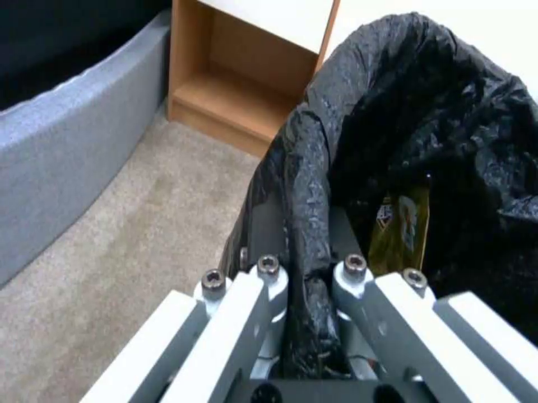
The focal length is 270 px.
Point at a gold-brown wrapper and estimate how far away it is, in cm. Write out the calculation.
Location: (400, 230)
Edge pixels: (374, 223), (427, 229)
Span in the image = √((427 − 374)² + (229 − 223)²) = 53 px
True span ≈ 3.9 cm
Depth = focal length × true span ÷ span in the image = 270 × 3.9 ÷ 53 = 19.9 cm
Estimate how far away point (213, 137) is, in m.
0.839
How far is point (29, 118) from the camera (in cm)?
40.2
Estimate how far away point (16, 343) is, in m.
0.384
